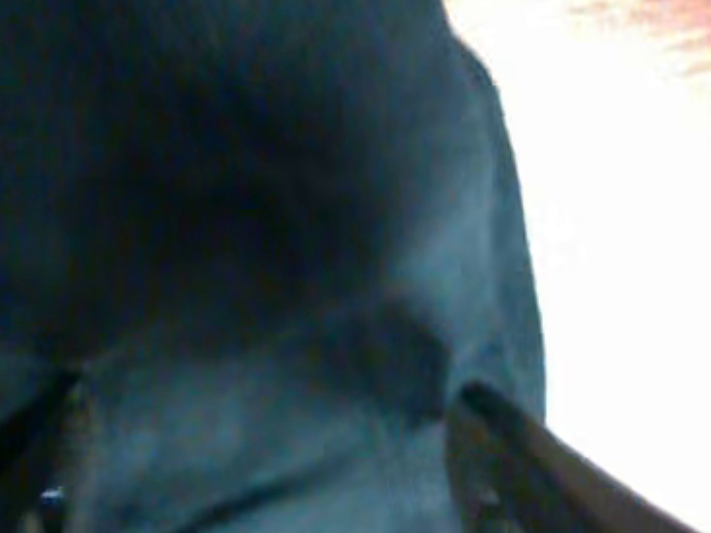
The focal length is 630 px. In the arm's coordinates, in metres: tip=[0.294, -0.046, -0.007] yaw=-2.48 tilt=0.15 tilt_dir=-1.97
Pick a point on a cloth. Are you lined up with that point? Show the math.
Cloth: at (235, 225)
Going straight down, the gripper lands at: (264, 394)
Gap right in the image ≈ -0.004 m
Gap up in the image ≈ 0.029 m
Image right, in the arm's axes = (cos(yaw), sin(yaw)) = (cos(-2.48), sin(-2.48)) = (-0.789, -0.614)
Image up, in the arm's axes = (-sin(yaw), cos(yaw)) = (0.614, -0.789)
Move = gap right * image right + gap up * image up = -0.004 * (-0.789, -0.614) + 0.029 * (0.614, -0.789) = (0.021, -0.020) m
New position = tip + move = (0.294, -0.046) + (0.021, -0.020) = (0.315, -0.066) m
Length of the move = sqrt(0.021^2 + (-0.020)^2) = 0.029 m
Lined up (within 0.02 m)? 0.029 >= 0.02, so no
